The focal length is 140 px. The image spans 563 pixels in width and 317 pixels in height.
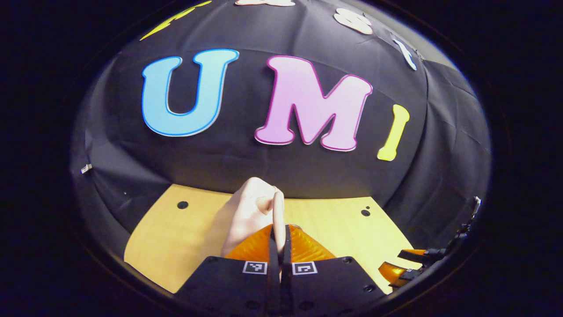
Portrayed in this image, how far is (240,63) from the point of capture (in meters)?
0.303

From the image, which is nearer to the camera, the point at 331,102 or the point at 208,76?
the point at 208,76

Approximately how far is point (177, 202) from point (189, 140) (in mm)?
325

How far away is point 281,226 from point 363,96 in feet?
1.684

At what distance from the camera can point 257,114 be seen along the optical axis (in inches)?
15.17

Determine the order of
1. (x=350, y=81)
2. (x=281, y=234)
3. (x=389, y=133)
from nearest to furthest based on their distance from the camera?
1. (x=281, y=234)
2. (x=350, y=81)
3. (x=389, y=133)

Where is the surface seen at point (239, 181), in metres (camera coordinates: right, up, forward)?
(-0.156, -0.089, 0.519)

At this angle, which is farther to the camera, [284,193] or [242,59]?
[284,193]

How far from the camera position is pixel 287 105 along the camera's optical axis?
38.0cm

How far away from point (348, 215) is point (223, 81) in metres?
0.784

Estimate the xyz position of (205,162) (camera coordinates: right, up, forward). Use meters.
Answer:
(-0.266, -0.004, 0.450)

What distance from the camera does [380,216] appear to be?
1.837 ft

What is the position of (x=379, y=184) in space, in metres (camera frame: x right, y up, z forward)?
(0.551, -0.145, 0.631)

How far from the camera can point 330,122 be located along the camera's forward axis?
1.391 feet

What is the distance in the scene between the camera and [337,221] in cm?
53.8

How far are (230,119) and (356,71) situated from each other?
47.2cm

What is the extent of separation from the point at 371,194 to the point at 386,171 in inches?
7.01

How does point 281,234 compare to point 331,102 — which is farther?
point 331,102

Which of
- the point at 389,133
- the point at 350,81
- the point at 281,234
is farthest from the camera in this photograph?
the point at 389,133

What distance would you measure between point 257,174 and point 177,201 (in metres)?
0.396

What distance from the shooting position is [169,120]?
1.074ft

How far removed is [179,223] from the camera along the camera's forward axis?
0.378 meters

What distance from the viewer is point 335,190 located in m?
0.605
